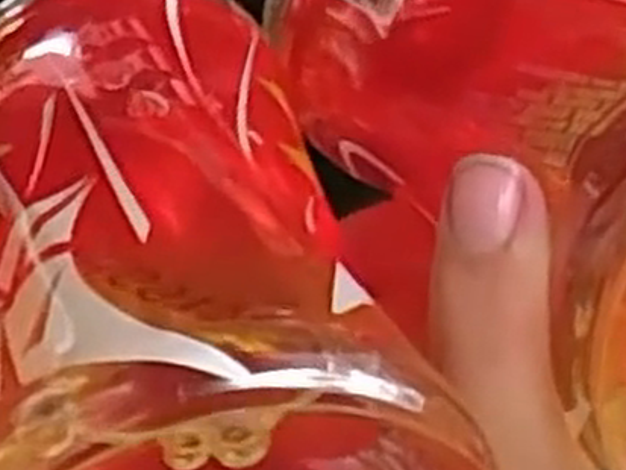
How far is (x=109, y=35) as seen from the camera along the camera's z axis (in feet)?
0.704

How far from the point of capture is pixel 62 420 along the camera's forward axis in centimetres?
12.6

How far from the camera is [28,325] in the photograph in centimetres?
14.6

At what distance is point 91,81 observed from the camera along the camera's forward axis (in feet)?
0.674

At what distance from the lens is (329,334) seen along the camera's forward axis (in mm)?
145

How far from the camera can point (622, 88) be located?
155 mm

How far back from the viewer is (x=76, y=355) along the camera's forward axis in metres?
0.132

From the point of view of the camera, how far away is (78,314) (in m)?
0.139

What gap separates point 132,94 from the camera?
19.8cm
